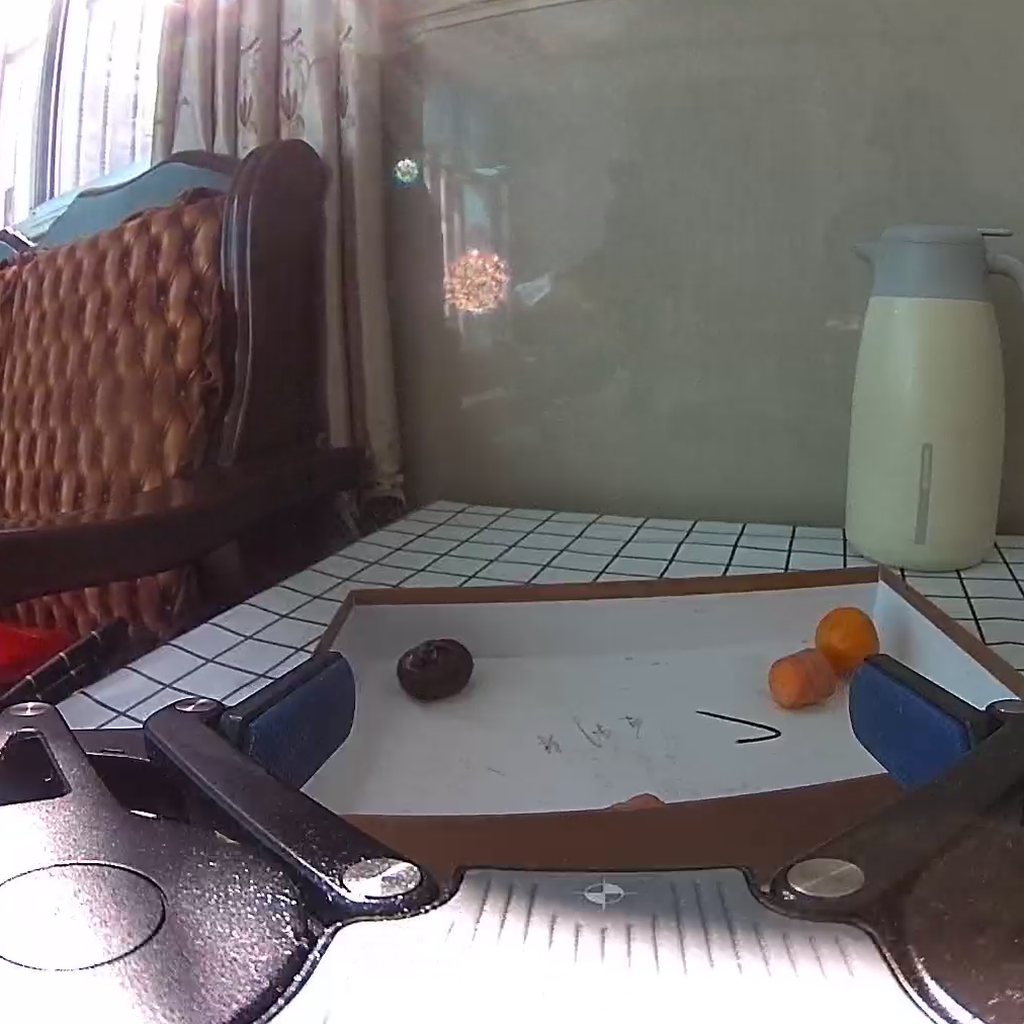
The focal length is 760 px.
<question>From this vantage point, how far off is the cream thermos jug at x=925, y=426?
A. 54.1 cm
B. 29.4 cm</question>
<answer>A.</answer>
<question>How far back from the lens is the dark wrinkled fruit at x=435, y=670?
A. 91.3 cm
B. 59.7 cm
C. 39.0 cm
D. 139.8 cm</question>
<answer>C.</answer>
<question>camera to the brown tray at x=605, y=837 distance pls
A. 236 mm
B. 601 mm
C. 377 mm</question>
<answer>A.</answer>
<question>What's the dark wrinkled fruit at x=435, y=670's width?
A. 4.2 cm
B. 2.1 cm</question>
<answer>A.</answer>
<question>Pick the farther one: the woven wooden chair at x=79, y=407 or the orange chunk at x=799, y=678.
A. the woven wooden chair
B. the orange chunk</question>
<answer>A.</answer>
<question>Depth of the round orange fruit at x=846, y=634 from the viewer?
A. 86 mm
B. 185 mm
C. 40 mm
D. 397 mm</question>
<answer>D.</answer>
